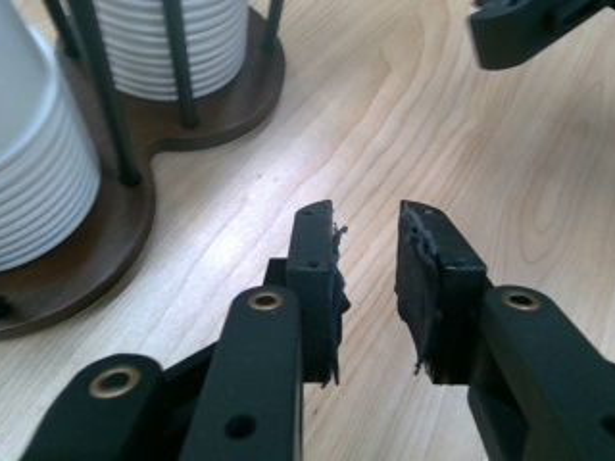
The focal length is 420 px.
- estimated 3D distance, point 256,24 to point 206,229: 12.2 cm
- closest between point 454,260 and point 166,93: point 454,260
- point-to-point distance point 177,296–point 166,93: 9.0 cm
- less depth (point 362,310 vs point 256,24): point 362,310
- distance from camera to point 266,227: 18.6 cm
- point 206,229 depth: 18.0 cm
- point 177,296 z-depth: 16.5 cm
